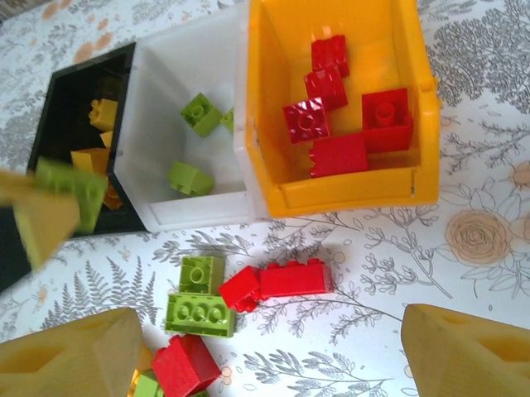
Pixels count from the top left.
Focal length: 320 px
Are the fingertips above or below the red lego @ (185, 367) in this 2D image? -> The fingertips appear above the red lego @ (185, 367) in the 2D image.
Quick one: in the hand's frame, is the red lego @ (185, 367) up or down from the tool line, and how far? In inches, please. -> The TCP, moving up or down in the end effector's frame to center on the red lego @ (185, 367), needs to go 5.8 in down.
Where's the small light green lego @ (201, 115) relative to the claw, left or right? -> The side of the gripper that the small light green lego @ (201, 115) is on is the left.
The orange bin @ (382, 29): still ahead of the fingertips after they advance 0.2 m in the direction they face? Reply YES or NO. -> YES
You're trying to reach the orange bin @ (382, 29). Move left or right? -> To line up with the orange bin @ (382, 29), the gripper must shift right.
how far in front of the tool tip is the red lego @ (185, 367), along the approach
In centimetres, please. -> The red lego @ (185, 367) lies ahead of the gripper tips, along the gripper axis, by 9.6 cm.
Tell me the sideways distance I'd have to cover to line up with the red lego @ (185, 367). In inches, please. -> Taken left-right from the claw, the red lego @ (185, 367) is located 2.5 in left.
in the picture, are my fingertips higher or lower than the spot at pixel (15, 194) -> In the picture, the fingertips appear lower than the spot at pixel (15, 194).
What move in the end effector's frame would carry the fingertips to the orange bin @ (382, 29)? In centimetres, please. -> The TCP reaches the orange bin @ (382, 29) after a tool-frame translation of 10.3 cm right, 8.7 cm up and 25.1 cm forward.
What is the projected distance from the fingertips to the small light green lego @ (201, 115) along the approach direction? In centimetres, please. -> Ignoring sideways offset, the small light green lego @ (201, 115) is ahead of the fingertips along the tool axis by 26.0 cm.
